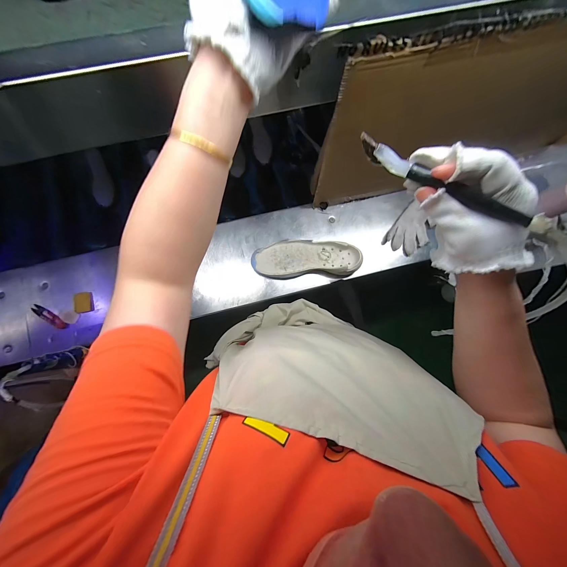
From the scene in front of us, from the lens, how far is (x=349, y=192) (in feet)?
2.152

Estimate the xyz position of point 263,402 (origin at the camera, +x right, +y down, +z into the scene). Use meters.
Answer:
(-0.016, 0.094, 0.191)

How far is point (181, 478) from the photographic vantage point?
14.5cm

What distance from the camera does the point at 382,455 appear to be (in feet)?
0.563

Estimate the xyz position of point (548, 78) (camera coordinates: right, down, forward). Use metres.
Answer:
(0.467, -0.361, 0.424)

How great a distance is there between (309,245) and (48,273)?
0.704 m

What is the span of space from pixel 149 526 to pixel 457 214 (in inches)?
11.76

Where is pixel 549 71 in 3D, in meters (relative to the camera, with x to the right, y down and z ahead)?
(0.446, -0.355, 0.403)

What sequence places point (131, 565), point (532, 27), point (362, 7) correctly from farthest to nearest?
1. point (532, 27)
2. point (362, 7)
3. point (131, 565)

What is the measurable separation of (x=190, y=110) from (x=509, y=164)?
0.267m

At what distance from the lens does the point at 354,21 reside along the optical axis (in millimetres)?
265

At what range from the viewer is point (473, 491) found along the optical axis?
0.161m

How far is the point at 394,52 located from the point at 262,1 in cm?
20.7

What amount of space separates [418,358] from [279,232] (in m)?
0.442

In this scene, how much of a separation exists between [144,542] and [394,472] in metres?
0.151

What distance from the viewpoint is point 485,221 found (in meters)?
0.201

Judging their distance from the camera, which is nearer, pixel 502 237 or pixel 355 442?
pixel 355 442

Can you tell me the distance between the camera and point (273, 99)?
63.0 cm

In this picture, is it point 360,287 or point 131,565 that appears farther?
point 360,287

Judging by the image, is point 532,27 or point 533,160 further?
point 533,160

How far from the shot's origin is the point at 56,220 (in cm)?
76.3

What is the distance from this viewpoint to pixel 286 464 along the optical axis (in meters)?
0.156

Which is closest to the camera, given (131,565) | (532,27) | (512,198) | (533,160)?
(131,565)
